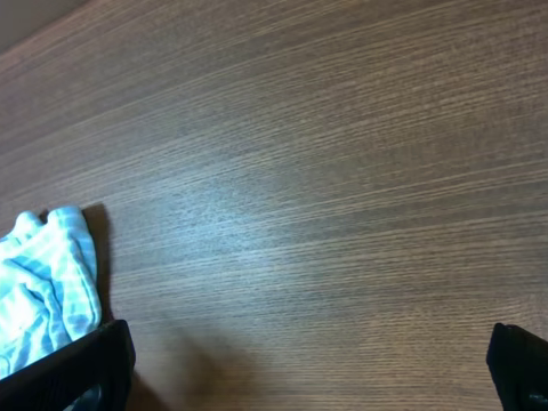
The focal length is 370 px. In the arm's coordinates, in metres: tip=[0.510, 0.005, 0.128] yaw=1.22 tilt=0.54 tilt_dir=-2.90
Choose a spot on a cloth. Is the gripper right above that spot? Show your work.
Cloth: at (40, 300)
Going straight down, the gripper lands at: (392, 265)
Offset right in the image ~ -0.287 m
Offset up in the image ~ -0.044 m
Image right, in the arm's axes = (cos(yaw), sin(yaw)) = (cos(1.22), sin(1.22)) = (0.344, 0.939)
Image up, in the arm's axes = (-sin(yaw), cos(yaw)) = (-0.939, 0.344)
Move = offset right * image right + offset up * image up = -0.287 * (0.344, 0.939) + (-0.044) * (-0.939, 0.344) = (-0.057, -0.285) m
Goal = tip + move = (0.510, 0.005) + (-0.057, -0.285) = (0.453, -0.280) m
Length of the move = sqrt((-0.057)**2 + (-0.285)**2) = 0.291 m
Lined up (within 0.02 m)? 0.291 >= 0.02, so no
